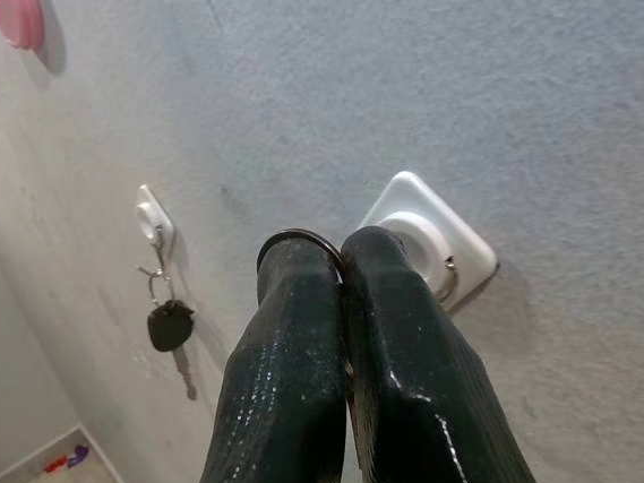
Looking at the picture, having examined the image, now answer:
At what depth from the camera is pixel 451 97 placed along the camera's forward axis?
0.395ft

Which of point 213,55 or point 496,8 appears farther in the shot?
point 213,55

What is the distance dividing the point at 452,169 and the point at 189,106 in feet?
0.479

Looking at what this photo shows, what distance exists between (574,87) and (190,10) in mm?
159

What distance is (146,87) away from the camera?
0.246 metres

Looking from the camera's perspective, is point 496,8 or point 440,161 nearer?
point 496,8

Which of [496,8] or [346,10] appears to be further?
[346,10]

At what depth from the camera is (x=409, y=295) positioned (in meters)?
0.071

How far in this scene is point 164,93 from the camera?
0.233 metres

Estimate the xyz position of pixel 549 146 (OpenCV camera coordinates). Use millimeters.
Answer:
(54, -23, 108)

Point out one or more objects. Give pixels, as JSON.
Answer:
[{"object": "thin metal key ring", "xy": [316, 236]}]

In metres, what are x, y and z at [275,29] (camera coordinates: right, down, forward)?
(-0.017, -0.076, 0.157)

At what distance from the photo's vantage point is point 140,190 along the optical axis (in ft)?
0.987

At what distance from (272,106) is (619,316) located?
13.3 cm

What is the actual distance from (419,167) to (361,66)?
36 mm

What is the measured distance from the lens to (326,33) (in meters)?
0.141

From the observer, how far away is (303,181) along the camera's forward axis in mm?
180

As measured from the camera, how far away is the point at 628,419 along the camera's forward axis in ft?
0.405
